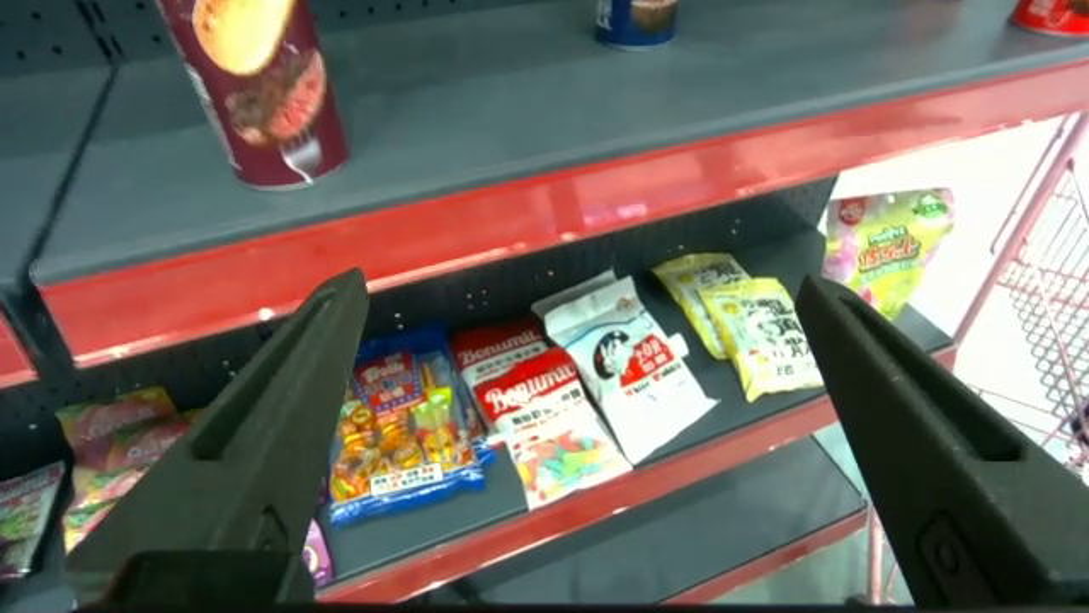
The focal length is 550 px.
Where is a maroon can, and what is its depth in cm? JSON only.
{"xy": [244, 40], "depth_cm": 24.8}
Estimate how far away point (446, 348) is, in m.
0.729
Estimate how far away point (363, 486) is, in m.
0.587
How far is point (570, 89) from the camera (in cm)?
38.7
